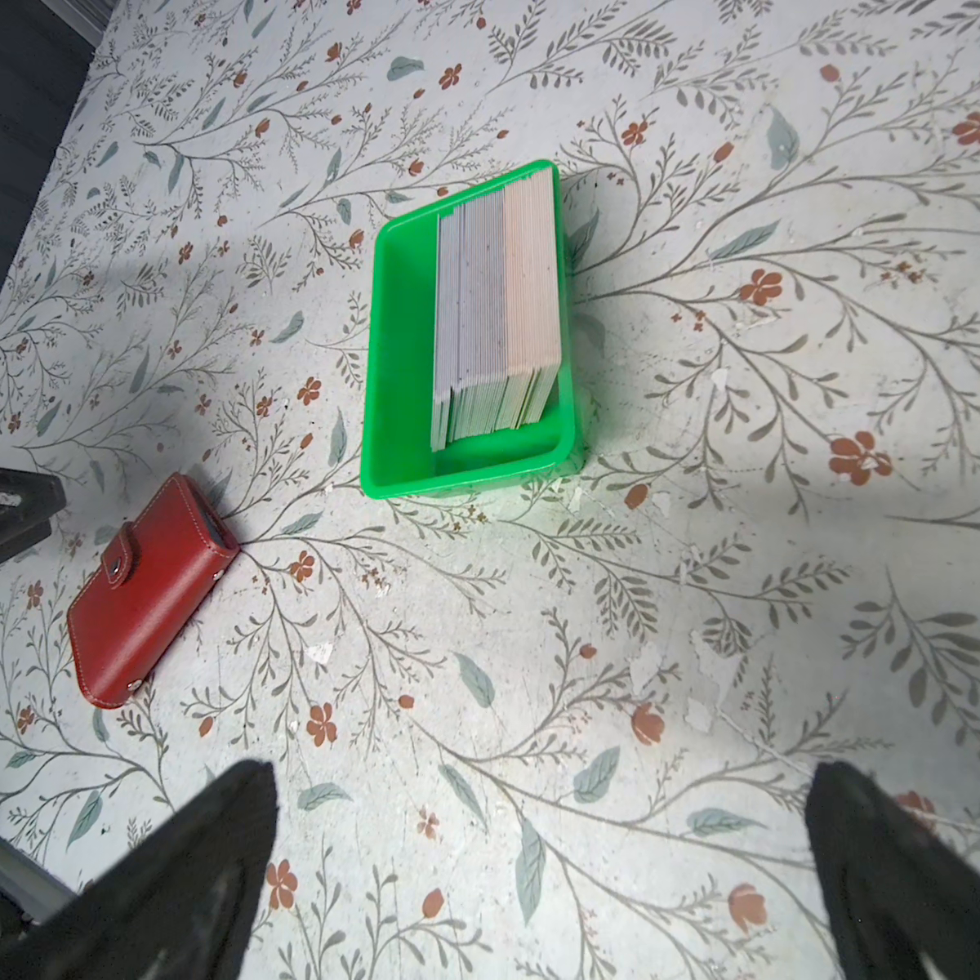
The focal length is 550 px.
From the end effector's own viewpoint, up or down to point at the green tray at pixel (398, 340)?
up

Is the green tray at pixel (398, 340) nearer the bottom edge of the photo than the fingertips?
no

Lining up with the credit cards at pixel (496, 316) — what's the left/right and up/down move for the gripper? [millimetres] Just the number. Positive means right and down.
[-16, -44]

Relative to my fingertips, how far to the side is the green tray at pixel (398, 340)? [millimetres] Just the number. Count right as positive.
-65

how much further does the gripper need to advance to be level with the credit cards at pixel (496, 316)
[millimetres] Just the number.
156

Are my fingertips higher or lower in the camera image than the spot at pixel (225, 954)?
higher

